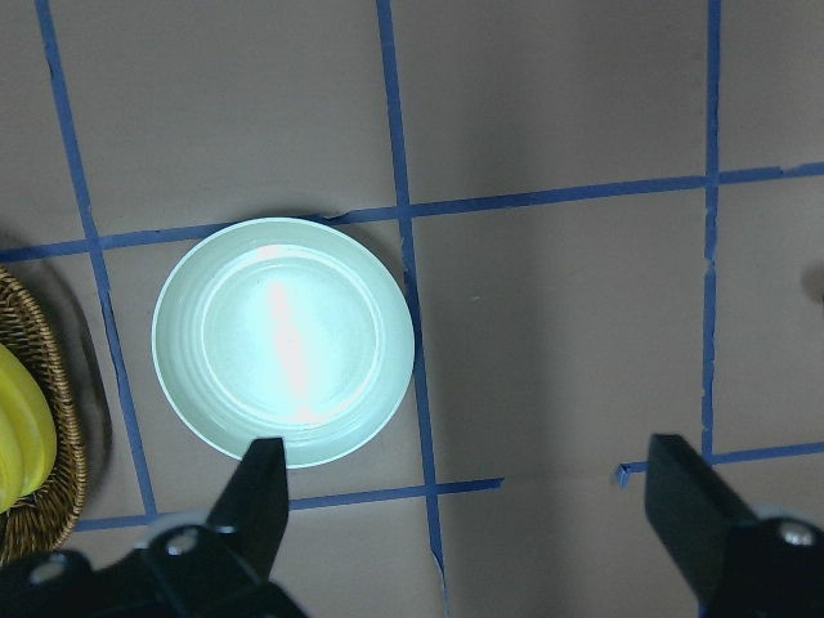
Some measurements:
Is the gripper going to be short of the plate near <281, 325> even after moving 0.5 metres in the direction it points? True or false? False
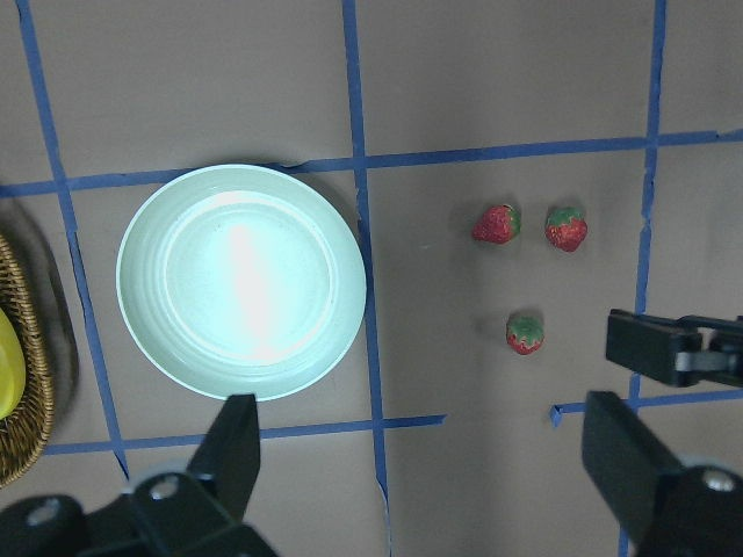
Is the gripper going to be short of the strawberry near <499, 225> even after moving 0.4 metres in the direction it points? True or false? False
